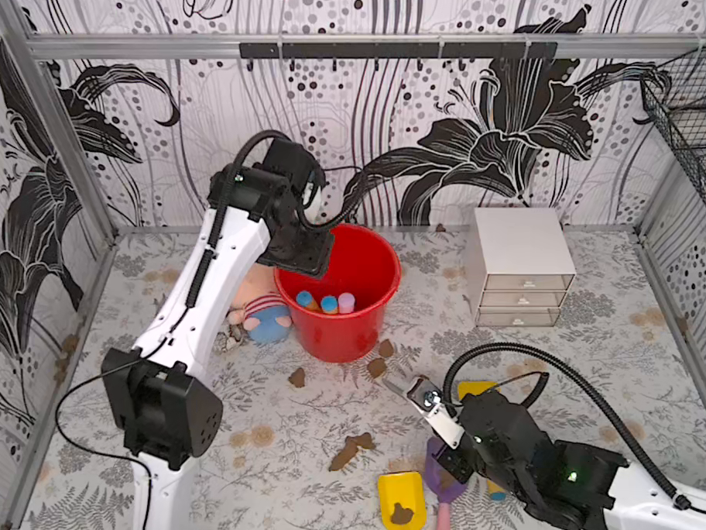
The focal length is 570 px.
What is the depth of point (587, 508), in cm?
54.8
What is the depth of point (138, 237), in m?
1.232
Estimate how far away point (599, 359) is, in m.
1.029
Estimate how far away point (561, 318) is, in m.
1.078
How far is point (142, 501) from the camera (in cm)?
60.6
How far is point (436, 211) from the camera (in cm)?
124.3
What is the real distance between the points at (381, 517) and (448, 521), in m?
0.100
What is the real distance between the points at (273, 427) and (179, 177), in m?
0.557
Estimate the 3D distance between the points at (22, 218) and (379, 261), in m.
0.609
